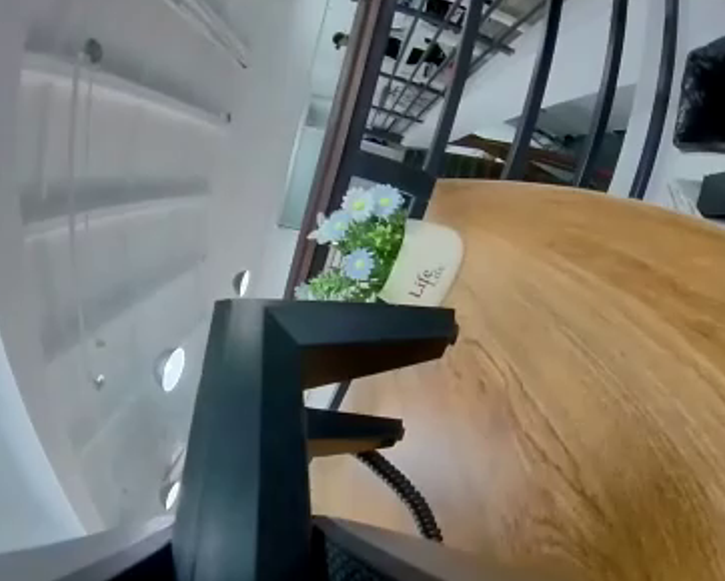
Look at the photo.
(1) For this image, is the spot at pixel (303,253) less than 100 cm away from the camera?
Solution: yes
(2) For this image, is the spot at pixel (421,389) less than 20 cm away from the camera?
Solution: no
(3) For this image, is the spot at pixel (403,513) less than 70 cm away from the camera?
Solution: yes
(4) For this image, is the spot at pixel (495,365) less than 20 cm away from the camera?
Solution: no
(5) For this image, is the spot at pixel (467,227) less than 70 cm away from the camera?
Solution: yes
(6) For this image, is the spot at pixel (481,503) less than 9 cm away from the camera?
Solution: no
